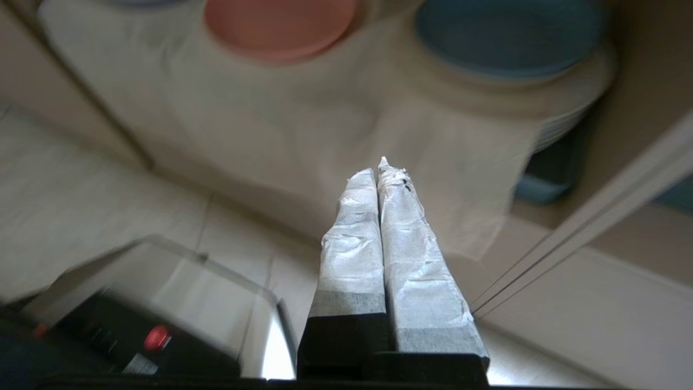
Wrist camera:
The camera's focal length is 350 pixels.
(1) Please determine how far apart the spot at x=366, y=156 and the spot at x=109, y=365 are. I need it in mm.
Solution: Approximately 459mm.
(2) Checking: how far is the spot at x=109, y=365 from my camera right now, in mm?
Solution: Approximately 487mm.
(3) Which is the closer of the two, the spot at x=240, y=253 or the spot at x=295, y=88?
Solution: The spot at x=295, y=88.
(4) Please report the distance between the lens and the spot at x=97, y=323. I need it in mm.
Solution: Approximately 513mm.
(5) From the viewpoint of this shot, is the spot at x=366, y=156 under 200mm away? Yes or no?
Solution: No.
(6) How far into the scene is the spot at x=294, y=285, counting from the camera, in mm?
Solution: Approximately 770mm.
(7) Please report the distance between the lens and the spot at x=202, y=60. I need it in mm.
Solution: Approximately 447mm.
